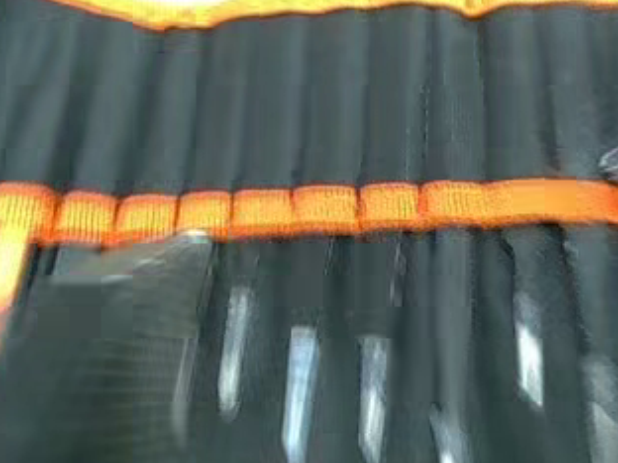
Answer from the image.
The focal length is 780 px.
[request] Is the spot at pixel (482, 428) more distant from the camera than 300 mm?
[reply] nope
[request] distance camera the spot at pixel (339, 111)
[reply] 19.3 cm
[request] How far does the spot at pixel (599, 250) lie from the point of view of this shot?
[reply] 17.1 cm
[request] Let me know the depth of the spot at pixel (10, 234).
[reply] 19.5 cm
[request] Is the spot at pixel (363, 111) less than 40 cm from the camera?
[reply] yep
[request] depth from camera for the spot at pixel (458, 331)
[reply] 16.8 cm
